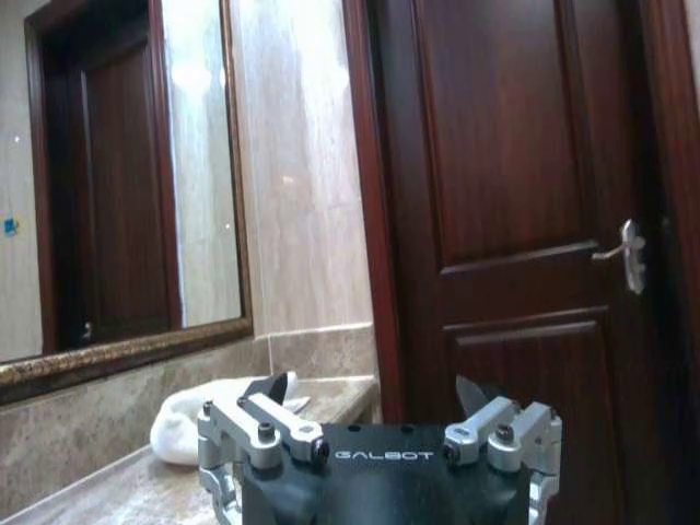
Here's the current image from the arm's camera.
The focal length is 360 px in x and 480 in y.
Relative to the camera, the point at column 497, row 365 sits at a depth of 1.079 meters.
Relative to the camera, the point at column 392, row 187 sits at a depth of 1.176 meters.
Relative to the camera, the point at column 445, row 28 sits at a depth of 1.145 meters.
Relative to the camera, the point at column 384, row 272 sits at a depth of 1.076 meters.
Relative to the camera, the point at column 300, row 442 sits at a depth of 0.129 meters.
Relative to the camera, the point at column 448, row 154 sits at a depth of 1.134 meters.
